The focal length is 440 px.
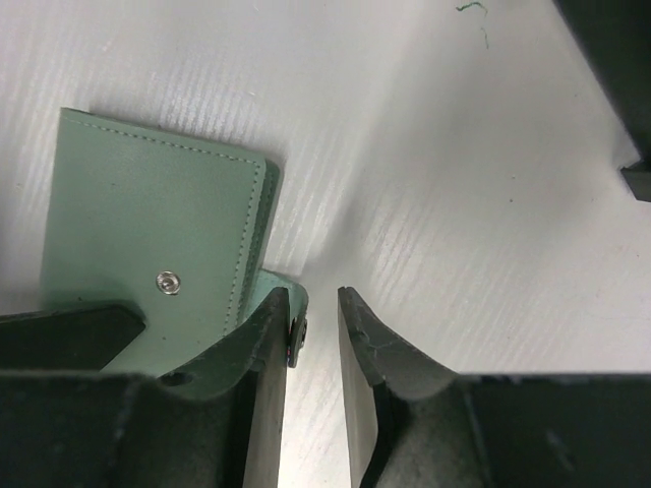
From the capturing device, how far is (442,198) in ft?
0.556

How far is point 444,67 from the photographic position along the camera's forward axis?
160 millimetres

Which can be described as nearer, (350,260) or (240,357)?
(240,357)

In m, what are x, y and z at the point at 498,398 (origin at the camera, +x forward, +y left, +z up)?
(0.033, -0.013, -0.011)

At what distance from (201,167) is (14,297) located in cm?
10.0

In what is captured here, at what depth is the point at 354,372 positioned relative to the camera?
8.6 cm

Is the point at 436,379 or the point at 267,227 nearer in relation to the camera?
the point at 436,379

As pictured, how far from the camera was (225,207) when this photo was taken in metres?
0.151

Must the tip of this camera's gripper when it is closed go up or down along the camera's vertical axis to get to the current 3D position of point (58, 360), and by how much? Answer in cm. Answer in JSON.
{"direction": "down", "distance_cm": 2.3}

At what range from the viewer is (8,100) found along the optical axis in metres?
0.159

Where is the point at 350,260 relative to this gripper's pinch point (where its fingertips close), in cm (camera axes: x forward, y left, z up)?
(2.5, -1.4, 1.1)

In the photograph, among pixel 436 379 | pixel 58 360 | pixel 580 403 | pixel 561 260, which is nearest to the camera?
pixel 580 403

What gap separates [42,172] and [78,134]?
0.099 ft

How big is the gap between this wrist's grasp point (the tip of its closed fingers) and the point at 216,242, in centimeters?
3.9

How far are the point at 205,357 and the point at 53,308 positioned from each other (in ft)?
0.356

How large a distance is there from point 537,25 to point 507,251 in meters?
0.083

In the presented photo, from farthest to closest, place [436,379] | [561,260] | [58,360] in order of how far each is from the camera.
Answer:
[561,260]
[58,360]
[436,379]

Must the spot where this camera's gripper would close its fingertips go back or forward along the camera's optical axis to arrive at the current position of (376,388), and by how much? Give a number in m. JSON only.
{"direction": "back", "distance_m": 0.086}

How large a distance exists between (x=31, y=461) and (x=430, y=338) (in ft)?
0.545

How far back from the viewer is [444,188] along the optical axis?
169 millimetres

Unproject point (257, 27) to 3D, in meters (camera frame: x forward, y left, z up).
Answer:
(0.156, 0.024, 0.077)

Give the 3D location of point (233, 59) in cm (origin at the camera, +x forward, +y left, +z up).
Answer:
(15.8, 3.3, 6.7)

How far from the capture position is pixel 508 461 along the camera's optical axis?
0.098 ft

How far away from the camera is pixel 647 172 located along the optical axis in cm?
15.2

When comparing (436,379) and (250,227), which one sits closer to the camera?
(436,379)

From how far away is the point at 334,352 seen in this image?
0.597ft

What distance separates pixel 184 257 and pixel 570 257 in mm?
148
